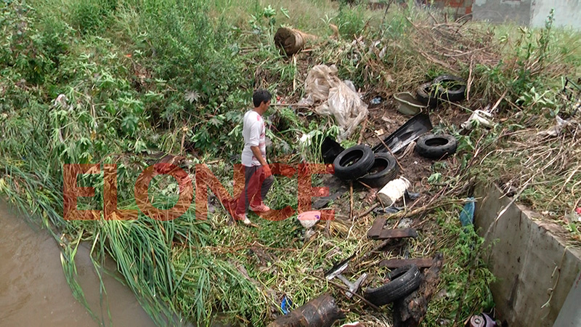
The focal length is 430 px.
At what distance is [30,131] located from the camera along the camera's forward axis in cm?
543

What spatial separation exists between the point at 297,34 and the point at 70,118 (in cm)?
357

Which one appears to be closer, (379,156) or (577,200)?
(577,200)

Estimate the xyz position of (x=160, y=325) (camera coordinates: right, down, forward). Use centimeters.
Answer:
(-121, 149, 402)

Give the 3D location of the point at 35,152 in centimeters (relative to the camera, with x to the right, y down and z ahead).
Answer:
(-312, -14, 532)

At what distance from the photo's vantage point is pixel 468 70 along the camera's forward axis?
5.93m

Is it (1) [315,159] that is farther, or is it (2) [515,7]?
(2) [515,7]

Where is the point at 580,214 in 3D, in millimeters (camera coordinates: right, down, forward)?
(2237, 395, 3354)

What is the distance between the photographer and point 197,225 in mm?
4695

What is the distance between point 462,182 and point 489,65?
2.10 m

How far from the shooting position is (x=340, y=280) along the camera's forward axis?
4.13m

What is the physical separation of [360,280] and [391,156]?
1875mm

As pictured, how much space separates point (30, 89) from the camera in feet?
20.8

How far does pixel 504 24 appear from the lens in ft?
26.6

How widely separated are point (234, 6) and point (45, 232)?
5024mm

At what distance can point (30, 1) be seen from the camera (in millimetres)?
7840

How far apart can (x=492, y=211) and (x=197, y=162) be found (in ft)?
11.6

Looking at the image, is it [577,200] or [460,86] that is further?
[460,86]

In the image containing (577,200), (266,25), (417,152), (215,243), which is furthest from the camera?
(266,25)

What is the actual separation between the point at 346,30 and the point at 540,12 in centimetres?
420

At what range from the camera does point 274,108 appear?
6109 millimetres

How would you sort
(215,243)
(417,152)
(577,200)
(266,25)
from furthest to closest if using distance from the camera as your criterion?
1. (266,25)
2. (417,152)
3. (215,243)
4. (577,200)

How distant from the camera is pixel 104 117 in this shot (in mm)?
5281
